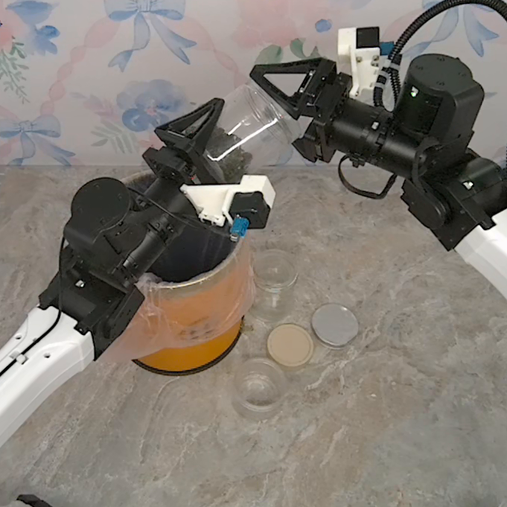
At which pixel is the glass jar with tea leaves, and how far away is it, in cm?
(277, 278), 93.0 cm
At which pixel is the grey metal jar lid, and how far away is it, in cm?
(331, 324), 99.2 cm
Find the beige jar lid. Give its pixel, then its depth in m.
(290, 344), 0.958 m
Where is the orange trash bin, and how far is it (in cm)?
(198, 356), 94.0 cm
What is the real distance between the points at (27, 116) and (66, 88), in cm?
11.6
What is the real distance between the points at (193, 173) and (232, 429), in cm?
48.7
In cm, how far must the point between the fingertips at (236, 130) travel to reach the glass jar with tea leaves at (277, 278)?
36.1
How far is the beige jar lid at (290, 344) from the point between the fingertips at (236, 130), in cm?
46.0
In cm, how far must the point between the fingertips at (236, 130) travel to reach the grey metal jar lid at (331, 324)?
49.0
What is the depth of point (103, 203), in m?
0.506
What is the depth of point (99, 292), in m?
0.546
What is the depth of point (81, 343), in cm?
51.1
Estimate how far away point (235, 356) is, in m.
0.954
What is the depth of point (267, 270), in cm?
93.6
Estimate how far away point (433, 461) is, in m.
0.852
